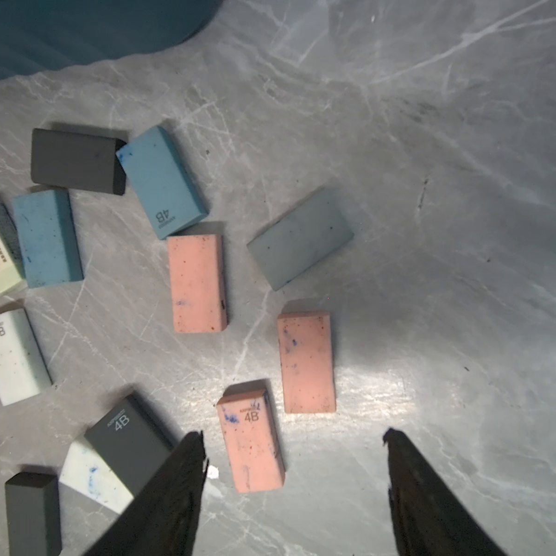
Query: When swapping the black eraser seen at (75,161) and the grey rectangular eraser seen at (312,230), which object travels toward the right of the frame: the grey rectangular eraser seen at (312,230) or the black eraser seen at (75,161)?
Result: the black eraser
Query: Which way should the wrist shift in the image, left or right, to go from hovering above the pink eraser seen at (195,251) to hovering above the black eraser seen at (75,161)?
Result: left
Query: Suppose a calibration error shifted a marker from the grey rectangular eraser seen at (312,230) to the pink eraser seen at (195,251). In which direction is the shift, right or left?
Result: left
